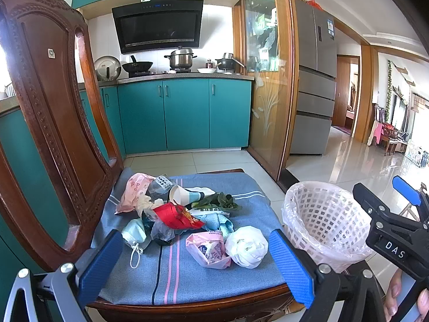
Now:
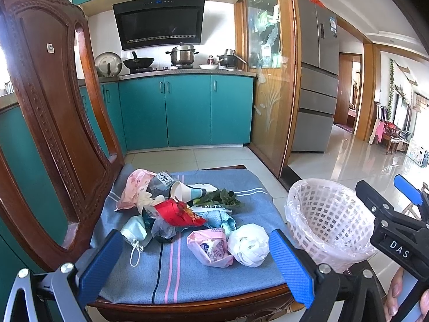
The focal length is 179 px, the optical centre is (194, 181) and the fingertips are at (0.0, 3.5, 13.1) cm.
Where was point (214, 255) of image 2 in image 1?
[212, 257]
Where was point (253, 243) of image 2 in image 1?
[250, 244]
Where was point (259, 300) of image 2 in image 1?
[257, 300]
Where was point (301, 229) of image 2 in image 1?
[298, 231]
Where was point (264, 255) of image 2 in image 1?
[261, 257]
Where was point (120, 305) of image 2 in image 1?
[121, 306]
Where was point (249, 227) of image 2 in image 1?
[247, 229]
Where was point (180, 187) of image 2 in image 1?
[179, 191]
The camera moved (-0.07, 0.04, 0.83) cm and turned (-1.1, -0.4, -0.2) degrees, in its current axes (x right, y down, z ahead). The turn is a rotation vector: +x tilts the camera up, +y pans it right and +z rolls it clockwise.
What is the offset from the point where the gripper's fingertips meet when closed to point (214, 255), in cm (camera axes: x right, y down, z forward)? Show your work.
In image 1: (212, 257)
Lens distortion: small
Corrected for the turn = (212, 257) rotated by (1.1, 0.4, 0.2) degrees = (213, 253)
Parallax in y = 253 - 255 = -2 px, too small to triangulate
Estimated depth: about 26.4 cm
Right of the camera: about 3.0 cm
Down from the camera: about 11.8 cm
From the fingertips = (right, down, depth) - fingertips = (3.0, 11.8, 26.4) - (0.0, 3.5, 13.1) = (3.0, 8.3, 13.3) cm
Between the fingers? no
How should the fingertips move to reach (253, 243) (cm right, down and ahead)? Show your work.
In image 1: (250, 244)
Lens distortion: small
Corrected for the turn = (250, 244) rotated by (1.1, 0.4, 0.2) degrees = (251, 240)
Parallax in y = 240 - 243 = -3 px, too small to triangulate
Estimated depth: about 26.0 cm
Right of the camera: about 9.3 cm
Down from the camera: about 9.8 cm
From the fingertips = (right, down, depth) - fingertips = (9.3, 9.8, 26.0) - (0.0, 3.5, 13.1) = (9.3, 6.3, 12.9) cm
Between the fingers? no
